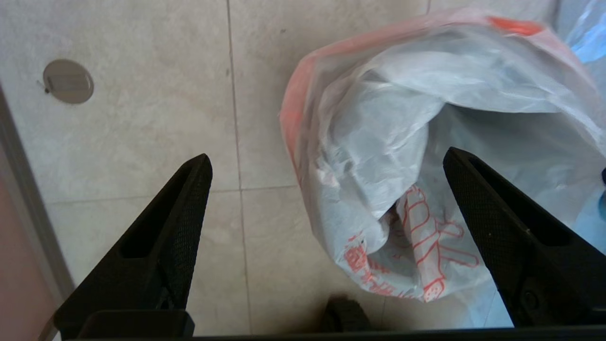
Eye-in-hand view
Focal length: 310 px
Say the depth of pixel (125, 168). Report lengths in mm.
488 mm
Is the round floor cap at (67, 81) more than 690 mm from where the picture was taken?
No
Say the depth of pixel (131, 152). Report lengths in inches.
18.9 in
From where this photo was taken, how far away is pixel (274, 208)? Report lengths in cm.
55.7 cm
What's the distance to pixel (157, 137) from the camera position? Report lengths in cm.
47.9 cm
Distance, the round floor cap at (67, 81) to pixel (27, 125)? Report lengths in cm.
9.0 cm
